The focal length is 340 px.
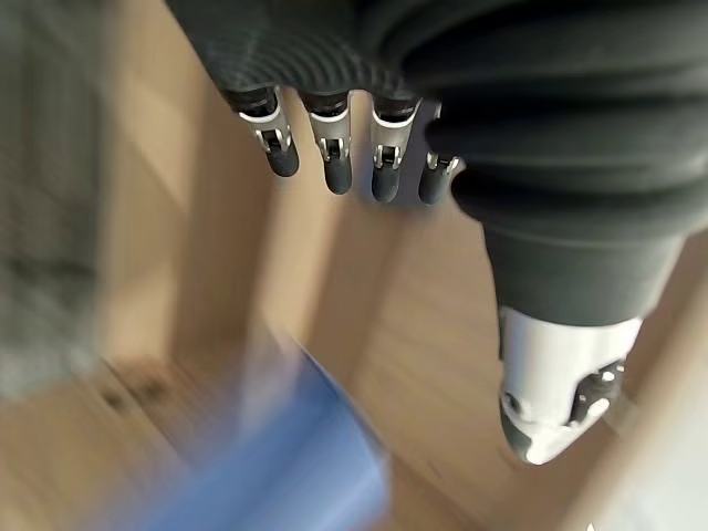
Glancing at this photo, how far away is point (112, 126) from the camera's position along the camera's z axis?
556mm

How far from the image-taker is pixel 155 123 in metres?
0.547

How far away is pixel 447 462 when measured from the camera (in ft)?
1.933

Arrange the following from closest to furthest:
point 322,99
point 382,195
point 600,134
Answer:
point 600,134 < point 322,99 < point 382,195

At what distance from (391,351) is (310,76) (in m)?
0.624

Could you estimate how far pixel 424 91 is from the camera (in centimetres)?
5.8

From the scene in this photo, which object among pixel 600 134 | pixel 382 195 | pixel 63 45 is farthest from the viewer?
pixel 63 45

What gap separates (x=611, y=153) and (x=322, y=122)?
119mm

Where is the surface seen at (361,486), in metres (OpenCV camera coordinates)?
(0.000, 0.110, 0.190)

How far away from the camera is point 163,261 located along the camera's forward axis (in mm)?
639

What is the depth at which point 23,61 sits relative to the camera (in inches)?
17.81

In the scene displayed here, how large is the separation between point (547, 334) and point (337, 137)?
0.125m

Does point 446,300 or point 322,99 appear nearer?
point 322,99

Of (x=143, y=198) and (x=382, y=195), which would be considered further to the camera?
(x=143, y=198)

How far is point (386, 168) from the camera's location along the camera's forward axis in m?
0.164

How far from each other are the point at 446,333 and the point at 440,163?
49.8cm

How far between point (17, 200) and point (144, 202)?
0.530ft

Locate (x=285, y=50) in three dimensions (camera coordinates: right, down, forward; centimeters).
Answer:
(-1.4, -4.4, 6.6)

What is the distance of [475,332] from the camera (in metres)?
0.576

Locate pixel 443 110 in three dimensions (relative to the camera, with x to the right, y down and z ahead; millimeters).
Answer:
(14, -30, 61)

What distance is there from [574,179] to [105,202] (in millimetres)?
726

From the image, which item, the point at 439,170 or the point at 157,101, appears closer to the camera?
the point at 439,170

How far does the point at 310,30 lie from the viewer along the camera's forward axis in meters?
0.060
